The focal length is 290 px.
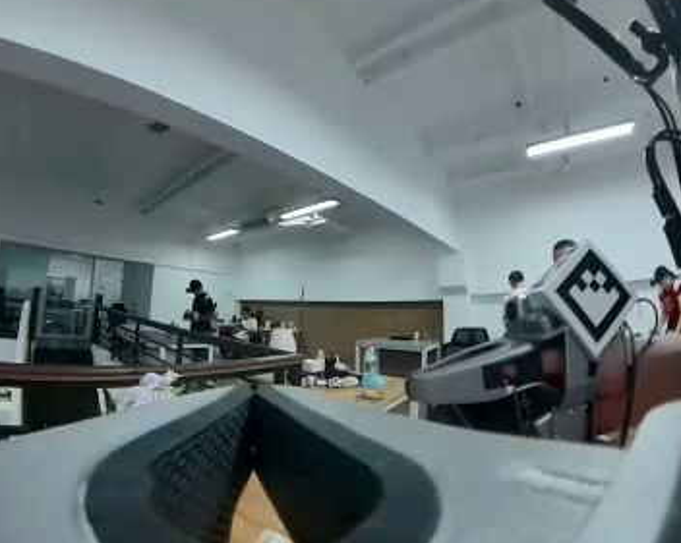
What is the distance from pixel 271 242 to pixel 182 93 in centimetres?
533.9

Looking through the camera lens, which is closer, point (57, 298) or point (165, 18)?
point (165, 18)

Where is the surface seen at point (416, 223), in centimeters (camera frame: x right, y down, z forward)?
(83.2, -50.9, 320.2)

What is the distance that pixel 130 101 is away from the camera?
0.96 m

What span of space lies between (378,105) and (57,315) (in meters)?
6.64

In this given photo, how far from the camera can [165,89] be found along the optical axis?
3.272 feet

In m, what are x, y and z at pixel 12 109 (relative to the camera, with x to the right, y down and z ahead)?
(-3.957, -2.040, 1.826)

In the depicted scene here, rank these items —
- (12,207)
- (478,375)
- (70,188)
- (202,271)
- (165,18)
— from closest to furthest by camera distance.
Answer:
1. (478,375)
2. (165,18)
3. (12,207)
4. (70,188)
5. (202,271)

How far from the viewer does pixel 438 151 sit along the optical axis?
3.93 m

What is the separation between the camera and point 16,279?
3.31 metres

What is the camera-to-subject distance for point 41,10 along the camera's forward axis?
1.614ft

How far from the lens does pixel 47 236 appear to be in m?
3.50

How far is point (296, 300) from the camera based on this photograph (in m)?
6.03

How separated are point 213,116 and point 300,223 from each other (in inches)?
156.24

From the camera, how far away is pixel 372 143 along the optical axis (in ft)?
8.51

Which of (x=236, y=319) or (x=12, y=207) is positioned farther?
(x=236, y=319)

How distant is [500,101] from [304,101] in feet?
8.87

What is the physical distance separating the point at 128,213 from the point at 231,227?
2178 millimetres

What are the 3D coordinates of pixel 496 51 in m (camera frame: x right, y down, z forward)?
(1.672, -2.084, 2.427)

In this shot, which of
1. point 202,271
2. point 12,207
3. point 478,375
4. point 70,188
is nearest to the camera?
point 478,375

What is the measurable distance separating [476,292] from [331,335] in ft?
8.90

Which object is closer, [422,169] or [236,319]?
[422,169]

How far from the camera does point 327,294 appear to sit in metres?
5.84
